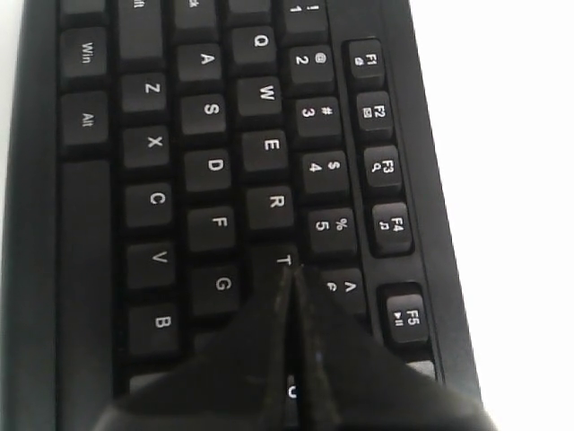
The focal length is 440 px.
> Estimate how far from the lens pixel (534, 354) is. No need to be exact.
0.15 meters
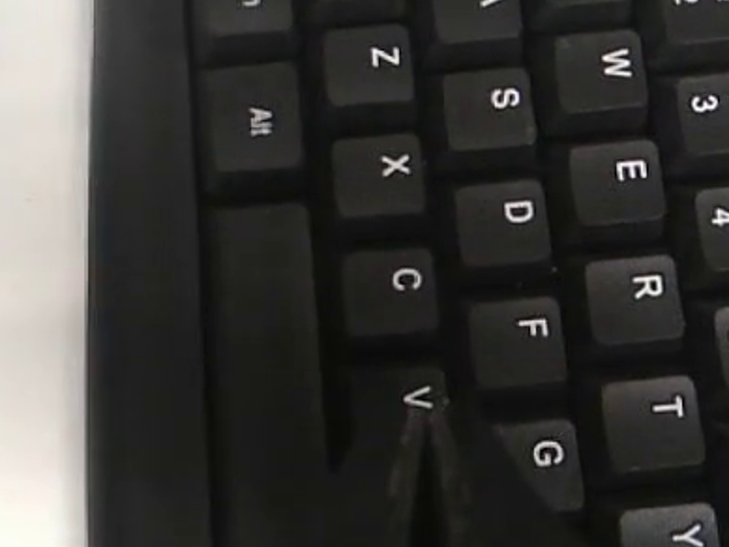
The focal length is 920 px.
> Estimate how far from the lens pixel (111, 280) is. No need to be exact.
0.15 meters
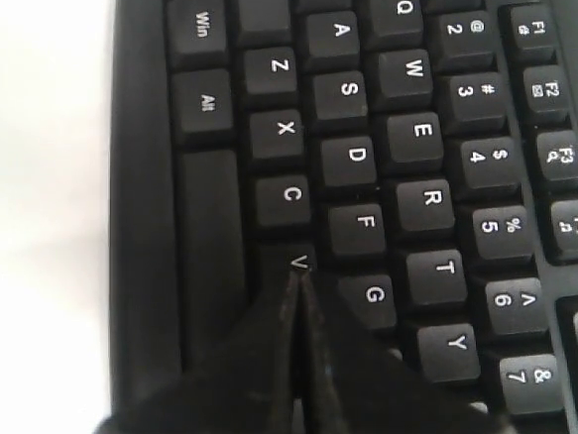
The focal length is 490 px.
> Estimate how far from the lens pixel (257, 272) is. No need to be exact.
0.13 meters
